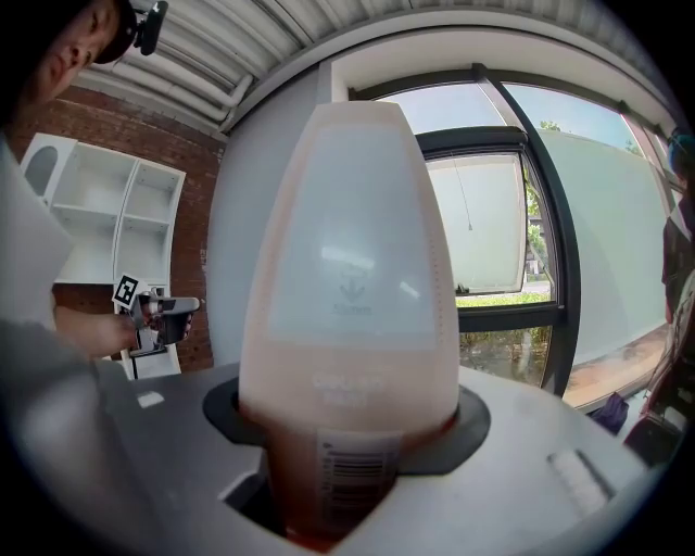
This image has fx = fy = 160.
(1) Tell me the distance from the viewpoint to the surface at (x=269, y=338).
A: 3 cm
B: 6 cm
C: 4 cm
Solution: B
(2) I want to know how far the surface at (x=224, y=299) is from the camera.
A: 263 cm
B: 87 cm
C: 151 cm
D: 458 cm
Solution: B
(3) From this vantage point, how far off is the surface at (x=247, y=193)?
A: 80 cm
B: 44 cm
Solution: A
(4) What is the depth separation between the surface at (x=353, y=342) and the surface at (x=198, y=248), the farther of the two?
A: 89 cm
B: 145 cm
C: 238 cm
Solution: A
(5) How far back from the lens is the surface at (x=319, y=166)?
A: 5 cm
B: 9 cm
C: 16 cm
D: 29 cm
Solution: B
(6) The surface at (x=295, y=359) is how far from the camera?
A: 6 cm
B: 3 cm
C: 12 cm
Solution: A
